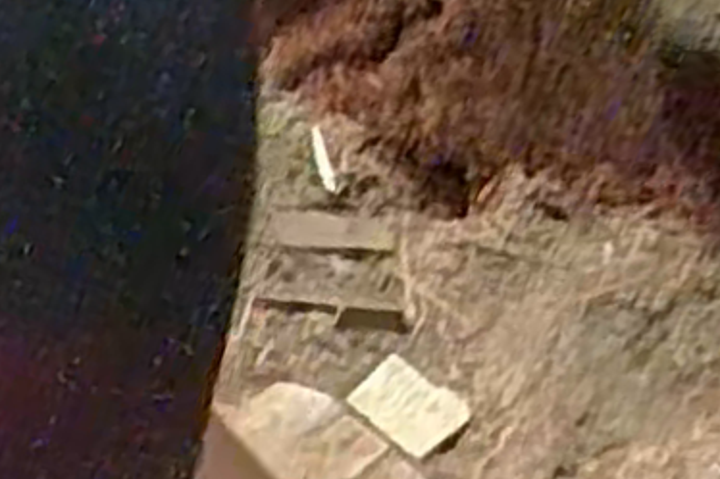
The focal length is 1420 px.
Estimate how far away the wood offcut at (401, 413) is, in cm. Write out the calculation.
Opposite edges: (369, 373), (452, 441)
Actual size ≈ 4.4 cm
Size in the image = √((452 − 369)² + (441 − 373)²) = 107 px
Distance = focal length × actual size / size in the image = 1420 × 4.4 / 107 = 58.4 cm
